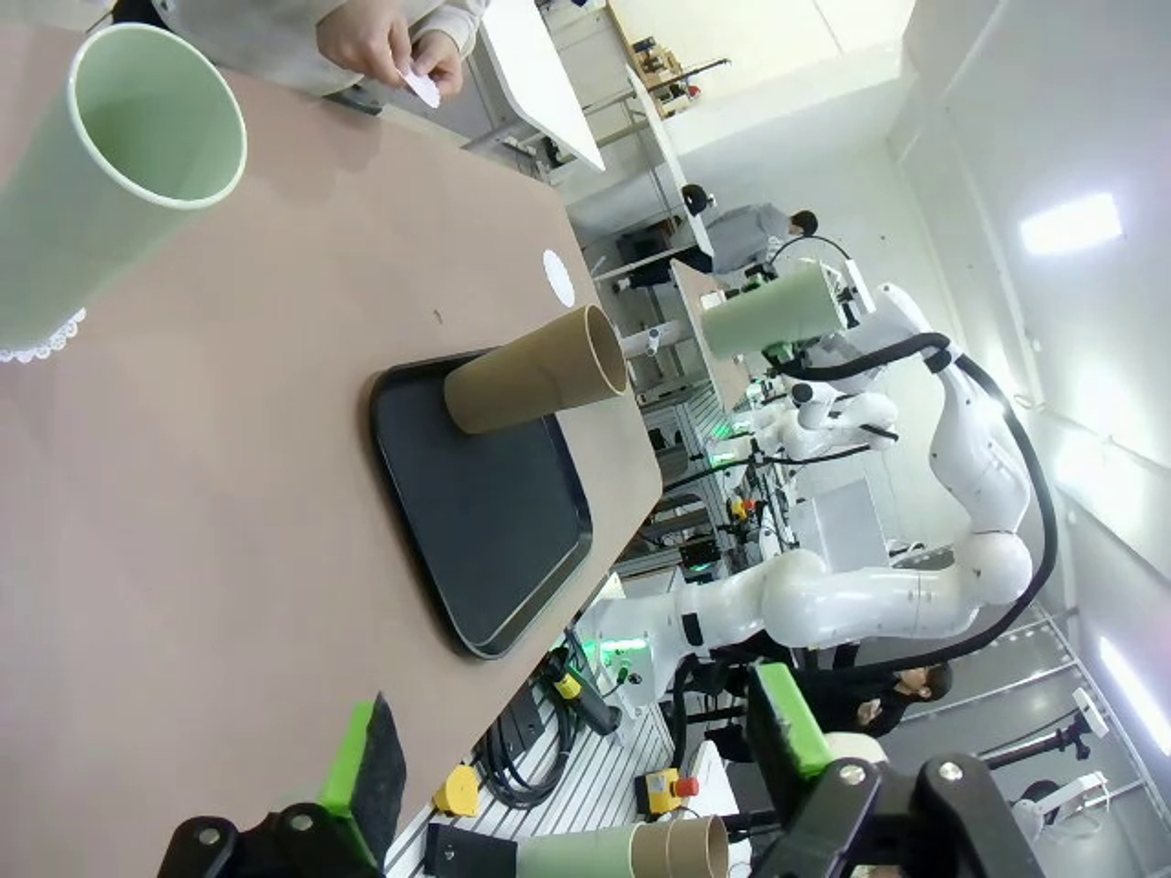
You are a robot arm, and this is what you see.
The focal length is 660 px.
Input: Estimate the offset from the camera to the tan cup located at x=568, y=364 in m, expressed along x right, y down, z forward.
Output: (-0.007, -0.073, 0.550)
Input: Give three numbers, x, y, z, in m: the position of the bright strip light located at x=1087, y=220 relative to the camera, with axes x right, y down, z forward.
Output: (2.420, -1.097, 2.334)
